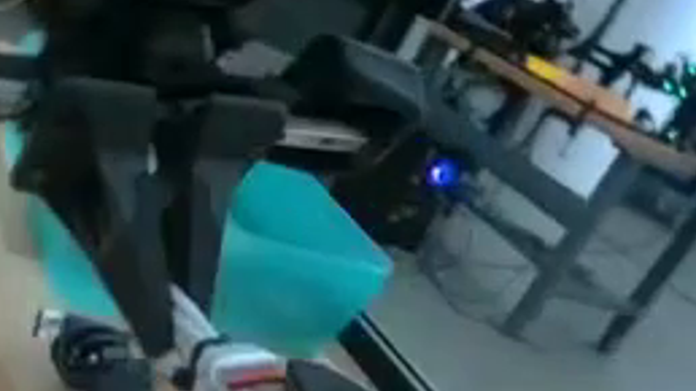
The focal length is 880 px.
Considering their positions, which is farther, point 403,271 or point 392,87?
point 403,271

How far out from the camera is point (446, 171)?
3.594m

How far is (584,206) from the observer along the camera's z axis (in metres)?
3.319

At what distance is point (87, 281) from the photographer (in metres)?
0.421

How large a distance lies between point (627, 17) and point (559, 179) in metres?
0.965

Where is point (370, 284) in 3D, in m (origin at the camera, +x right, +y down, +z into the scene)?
(0.011, 0.048, 0.486)

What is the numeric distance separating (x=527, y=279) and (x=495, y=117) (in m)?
0.777

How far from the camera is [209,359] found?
7.72 inches

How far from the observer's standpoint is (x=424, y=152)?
3.546 m

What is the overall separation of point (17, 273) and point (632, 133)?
3.086 metres

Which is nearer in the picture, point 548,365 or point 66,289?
point 66,289

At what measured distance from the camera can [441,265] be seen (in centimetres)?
361.8

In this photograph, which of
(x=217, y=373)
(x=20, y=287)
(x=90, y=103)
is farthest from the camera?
(x=20, y=287)

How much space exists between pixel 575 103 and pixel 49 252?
10.385 ft

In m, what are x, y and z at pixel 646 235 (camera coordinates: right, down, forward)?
(1.137, 0.168, 3.777)

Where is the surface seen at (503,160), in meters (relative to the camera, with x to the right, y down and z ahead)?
(0.561, -0.126, 3.538)

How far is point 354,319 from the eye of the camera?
53.8cm

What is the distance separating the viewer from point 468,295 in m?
3.437

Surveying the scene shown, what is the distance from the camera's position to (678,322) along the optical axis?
452.5cm

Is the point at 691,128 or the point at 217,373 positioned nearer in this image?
the point at 217,373

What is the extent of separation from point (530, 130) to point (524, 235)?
0.510 metres

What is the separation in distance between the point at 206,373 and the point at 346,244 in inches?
13.85

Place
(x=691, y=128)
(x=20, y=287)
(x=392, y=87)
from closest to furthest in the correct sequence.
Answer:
1. (x=392, y=87)
2. (x=20, y=287)
3. (x=691, y=128)
